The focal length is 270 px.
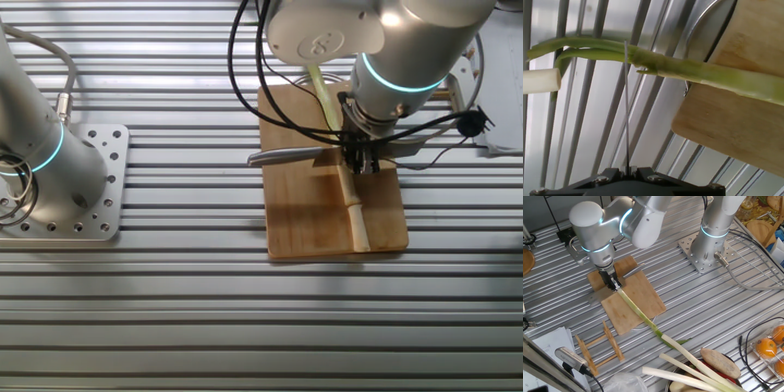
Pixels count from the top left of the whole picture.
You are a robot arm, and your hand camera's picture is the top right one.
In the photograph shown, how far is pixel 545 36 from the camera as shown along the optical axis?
0.962ft

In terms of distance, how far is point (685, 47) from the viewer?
0.277 m

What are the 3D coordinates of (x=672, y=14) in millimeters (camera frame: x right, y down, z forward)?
(18, -78, 261)

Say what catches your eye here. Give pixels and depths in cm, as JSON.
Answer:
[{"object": "blade", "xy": [627, 111], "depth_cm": 31.8}, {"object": "scallion", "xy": [710, 75], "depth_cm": 26.3}]

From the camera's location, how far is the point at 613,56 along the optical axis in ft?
0.931

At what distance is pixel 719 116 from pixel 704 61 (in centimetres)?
6.2

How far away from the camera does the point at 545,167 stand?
418 millimetres

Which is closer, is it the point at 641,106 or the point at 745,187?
the point at 641,106

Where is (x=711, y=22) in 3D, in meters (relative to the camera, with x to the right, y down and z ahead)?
(0.053, -0.069, 0.259)

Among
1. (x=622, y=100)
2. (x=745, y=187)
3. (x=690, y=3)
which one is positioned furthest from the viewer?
(x=745, y=187)

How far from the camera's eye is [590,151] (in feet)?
1.252

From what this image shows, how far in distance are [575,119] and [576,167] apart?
93 mm

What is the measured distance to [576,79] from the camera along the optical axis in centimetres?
32.0

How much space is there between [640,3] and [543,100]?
0.589 feet

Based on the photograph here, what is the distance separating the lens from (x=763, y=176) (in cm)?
35.2

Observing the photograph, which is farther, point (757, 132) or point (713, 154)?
point (713, 154)

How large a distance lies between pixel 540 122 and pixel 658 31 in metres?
0.211

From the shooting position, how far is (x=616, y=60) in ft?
0.940
